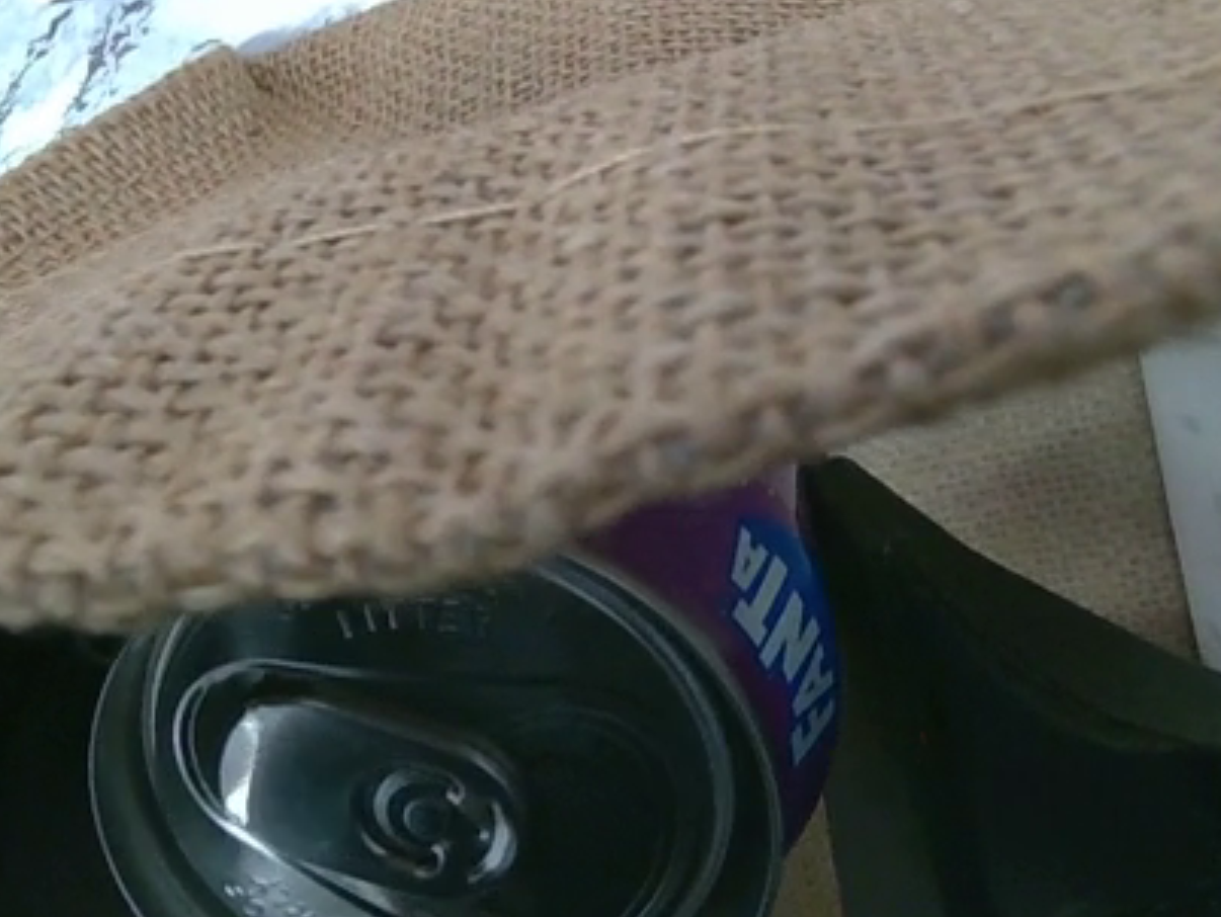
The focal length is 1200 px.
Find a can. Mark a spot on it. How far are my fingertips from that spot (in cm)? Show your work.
Where the fingertips would meet: at (509, 482), depth ≈ 14.9 cm
Can: at (499, 812), depth ≈ 8.9 cm
Forward = object depth - fingertip depth = 8.9 - 14.9 = -6.0 cm
Right of the fingertips ≈ 0.2 cm
Down from the fingertips ≈ 1.7 cm
Straight-line distance = √(forward² + right² + down²) = √((-6.0)² + 0.2² + 1.7²) = 6.2 cm
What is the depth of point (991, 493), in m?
0.20
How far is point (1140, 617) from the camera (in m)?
0.20
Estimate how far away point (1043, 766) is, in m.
0.07
